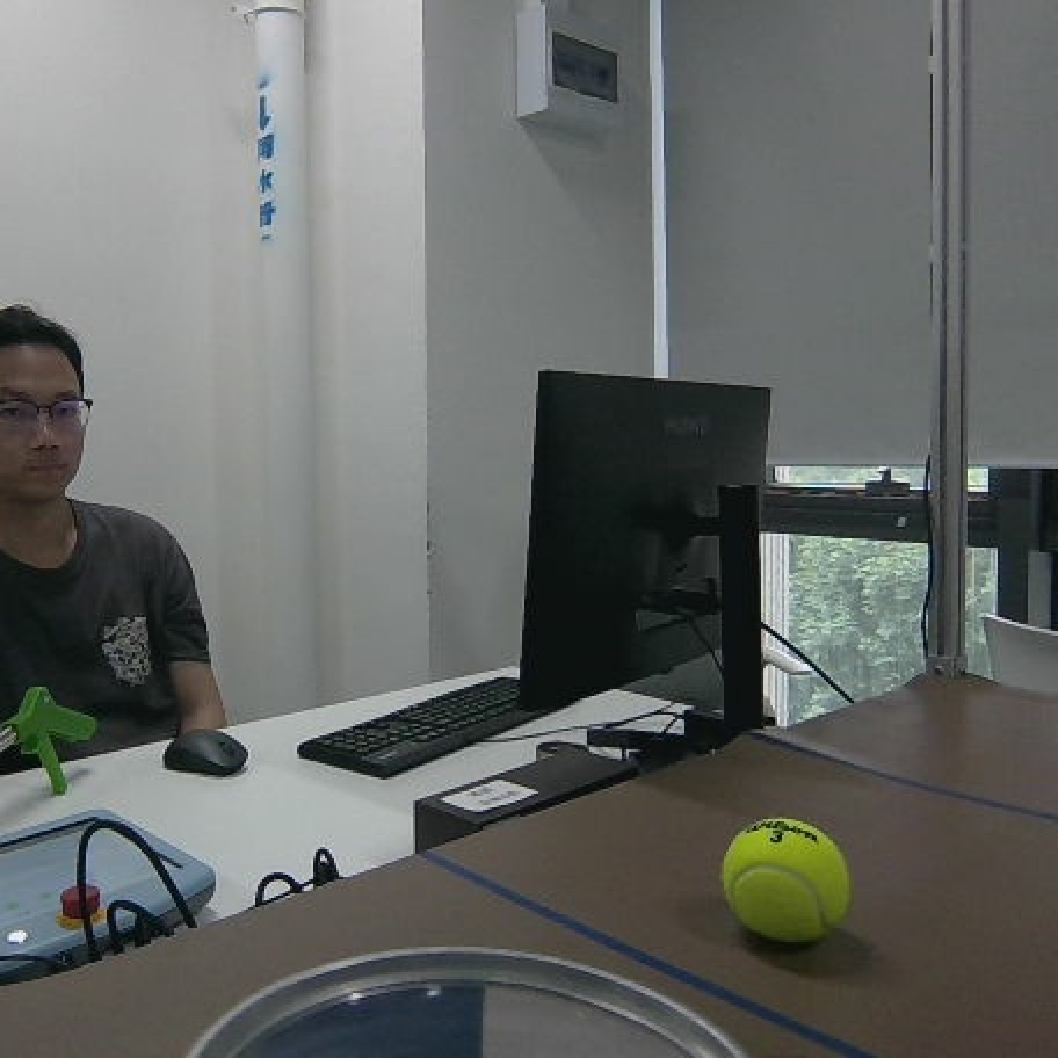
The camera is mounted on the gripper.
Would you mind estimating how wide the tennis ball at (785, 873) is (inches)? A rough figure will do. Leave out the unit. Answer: 3
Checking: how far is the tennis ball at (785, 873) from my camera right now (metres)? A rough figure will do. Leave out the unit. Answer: 0.60
